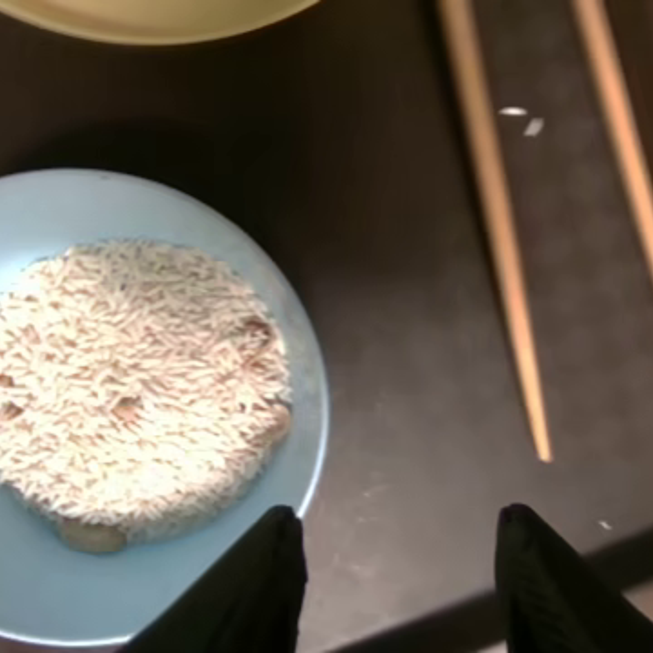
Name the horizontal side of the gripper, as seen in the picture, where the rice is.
left

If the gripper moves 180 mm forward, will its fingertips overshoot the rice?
yes

